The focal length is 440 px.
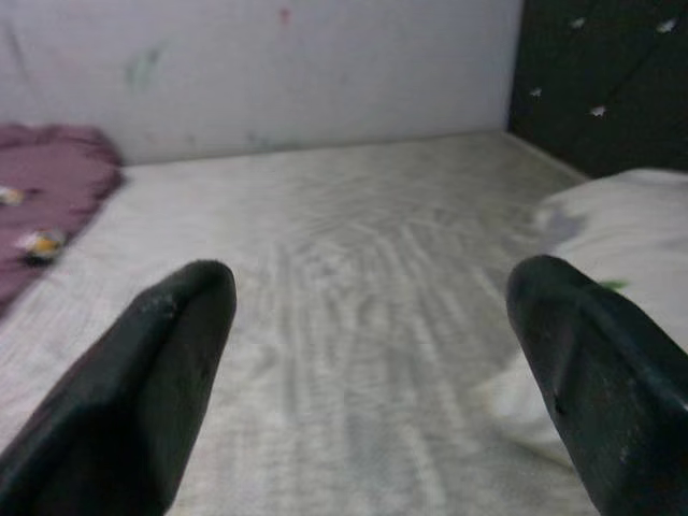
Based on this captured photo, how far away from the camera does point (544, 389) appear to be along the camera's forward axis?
0.090 meters

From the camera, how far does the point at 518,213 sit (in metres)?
0.940

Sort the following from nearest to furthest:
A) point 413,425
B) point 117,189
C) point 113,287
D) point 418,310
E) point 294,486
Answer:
point 294,486 → point 413,425 → point 418,310 → point 113,287 → point 117,189

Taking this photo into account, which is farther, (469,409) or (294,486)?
(469,409)

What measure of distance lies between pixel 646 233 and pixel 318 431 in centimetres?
47.1

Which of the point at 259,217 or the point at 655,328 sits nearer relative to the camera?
the point at 655,328

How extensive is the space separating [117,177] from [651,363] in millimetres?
1311

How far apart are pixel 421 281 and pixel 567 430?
0.674m

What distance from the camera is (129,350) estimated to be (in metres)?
0.063

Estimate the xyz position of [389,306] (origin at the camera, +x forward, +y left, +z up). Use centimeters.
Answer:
(69.2, -6.7, -7.6)

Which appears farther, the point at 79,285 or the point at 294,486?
the point at 79,285

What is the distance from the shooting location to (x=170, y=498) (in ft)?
0.244

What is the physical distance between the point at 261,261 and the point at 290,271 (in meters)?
0.068

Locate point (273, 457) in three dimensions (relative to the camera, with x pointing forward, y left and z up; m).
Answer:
(0.477, 0.080, -0.217)

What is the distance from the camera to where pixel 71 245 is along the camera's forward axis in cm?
90.3

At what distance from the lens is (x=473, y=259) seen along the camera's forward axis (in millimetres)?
799

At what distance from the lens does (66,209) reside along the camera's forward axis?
98.4 cm

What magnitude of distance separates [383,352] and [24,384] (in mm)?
484

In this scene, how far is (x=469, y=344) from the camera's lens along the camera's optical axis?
61.4 cm

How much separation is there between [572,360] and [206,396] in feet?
0.232

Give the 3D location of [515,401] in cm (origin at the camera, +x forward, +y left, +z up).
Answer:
(42.6, -16.4, -13.9)

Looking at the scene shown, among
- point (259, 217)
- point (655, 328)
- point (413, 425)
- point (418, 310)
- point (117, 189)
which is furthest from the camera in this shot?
point (117, 189)

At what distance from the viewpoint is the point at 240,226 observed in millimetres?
938
